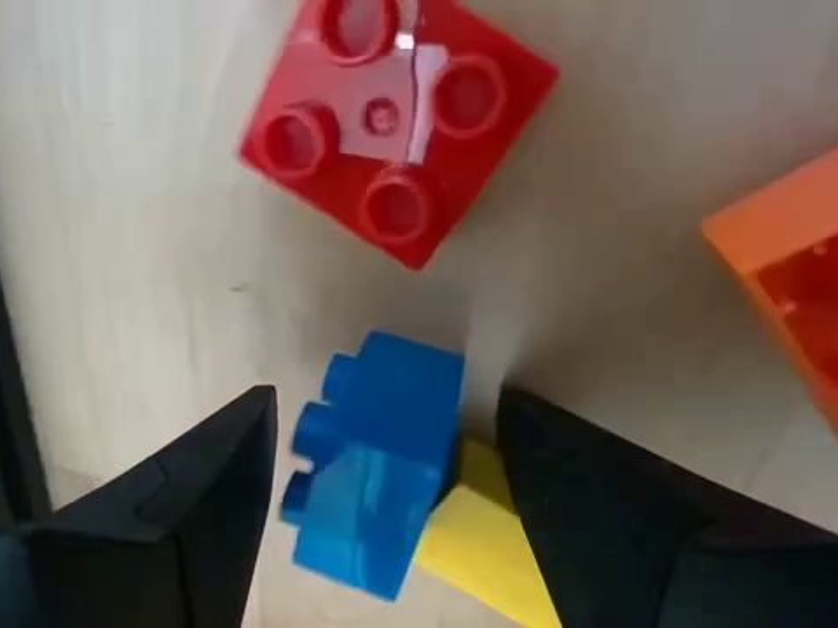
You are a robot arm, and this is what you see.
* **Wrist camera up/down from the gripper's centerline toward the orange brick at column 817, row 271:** up
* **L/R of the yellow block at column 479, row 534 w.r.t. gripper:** right
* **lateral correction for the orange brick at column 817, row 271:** right
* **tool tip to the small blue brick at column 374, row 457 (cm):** 2.4
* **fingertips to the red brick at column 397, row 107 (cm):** 5.9
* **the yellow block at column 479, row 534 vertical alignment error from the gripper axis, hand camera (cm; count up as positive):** -1.6
